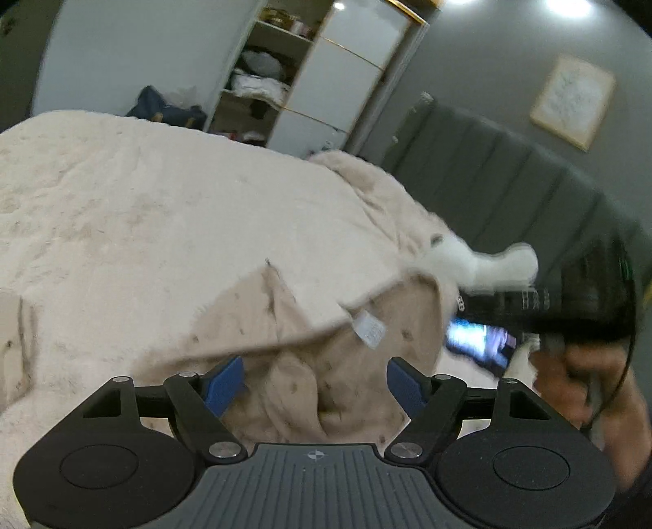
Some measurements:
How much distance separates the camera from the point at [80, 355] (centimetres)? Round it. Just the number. 28
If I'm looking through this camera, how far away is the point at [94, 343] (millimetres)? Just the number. 303
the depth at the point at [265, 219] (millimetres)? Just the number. 782
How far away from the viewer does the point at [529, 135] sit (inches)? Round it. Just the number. 41
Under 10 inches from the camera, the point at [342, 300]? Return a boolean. false
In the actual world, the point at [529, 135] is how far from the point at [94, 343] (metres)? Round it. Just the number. 1.70
